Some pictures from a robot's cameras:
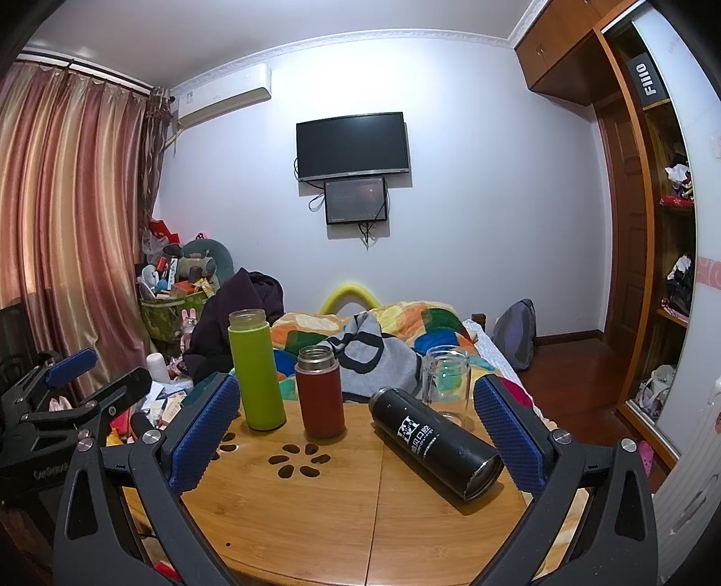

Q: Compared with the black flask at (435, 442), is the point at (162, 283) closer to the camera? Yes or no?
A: No.
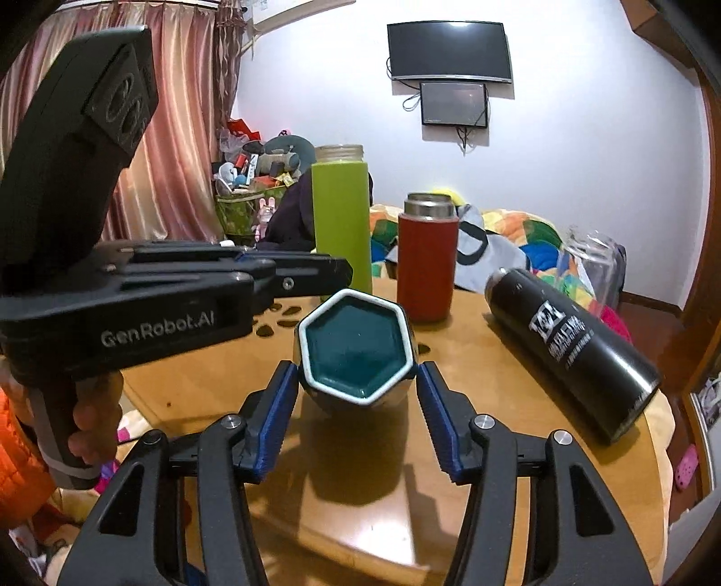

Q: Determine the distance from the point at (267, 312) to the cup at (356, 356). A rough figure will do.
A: 0.2 m.
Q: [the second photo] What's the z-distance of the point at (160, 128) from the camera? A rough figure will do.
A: 1.2 m.
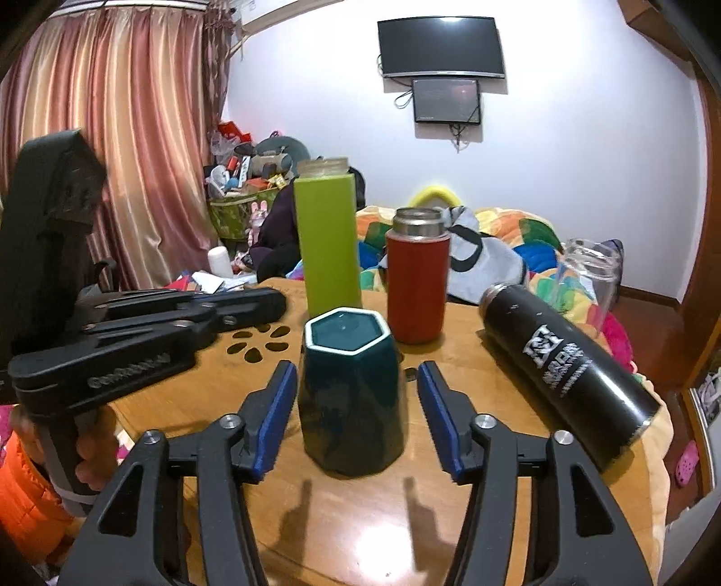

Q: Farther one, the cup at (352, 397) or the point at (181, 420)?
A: The point at (181, 420).
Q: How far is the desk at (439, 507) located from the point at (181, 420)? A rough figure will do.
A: 0.2 m.
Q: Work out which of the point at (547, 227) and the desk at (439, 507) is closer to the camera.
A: The desk at (439, 507).
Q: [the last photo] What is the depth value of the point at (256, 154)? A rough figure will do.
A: 1.8 m.
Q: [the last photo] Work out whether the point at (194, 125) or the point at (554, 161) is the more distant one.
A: The point at (194, 125).
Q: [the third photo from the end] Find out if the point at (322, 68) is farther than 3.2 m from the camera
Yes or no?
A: No.
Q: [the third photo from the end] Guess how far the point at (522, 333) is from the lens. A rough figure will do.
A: 1.6 m.
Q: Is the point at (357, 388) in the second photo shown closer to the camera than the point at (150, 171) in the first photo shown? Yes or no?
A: Yes.
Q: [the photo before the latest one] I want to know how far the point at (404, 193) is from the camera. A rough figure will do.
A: 1.7 m.
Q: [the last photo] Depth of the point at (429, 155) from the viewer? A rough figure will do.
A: 1.5 m.
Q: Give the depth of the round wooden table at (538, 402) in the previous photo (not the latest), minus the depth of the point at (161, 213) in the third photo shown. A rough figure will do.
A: -1.3 m.
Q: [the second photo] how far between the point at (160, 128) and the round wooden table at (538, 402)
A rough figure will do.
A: 2.1 m.
